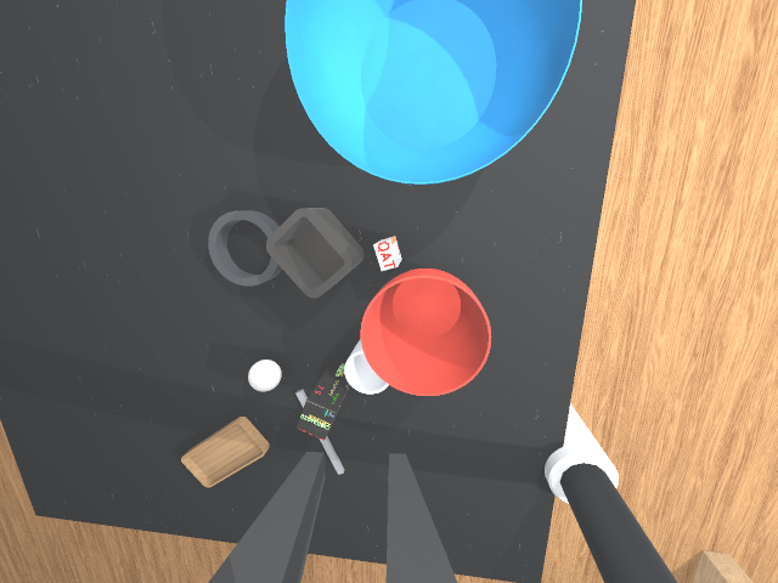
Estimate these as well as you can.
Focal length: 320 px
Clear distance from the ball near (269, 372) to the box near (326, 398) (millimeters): 58
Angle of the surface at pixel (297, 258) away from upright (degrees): 1
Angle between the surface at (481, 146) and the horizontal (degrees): 55
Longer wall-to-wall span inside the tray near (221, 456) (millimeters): 141
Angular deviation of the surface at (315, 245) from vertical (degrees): 90
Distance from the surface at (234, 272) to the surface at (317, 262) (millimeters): 115
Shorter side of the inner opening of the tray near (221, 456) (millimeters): 65
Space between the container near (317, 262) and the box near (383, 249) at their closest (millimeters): 26
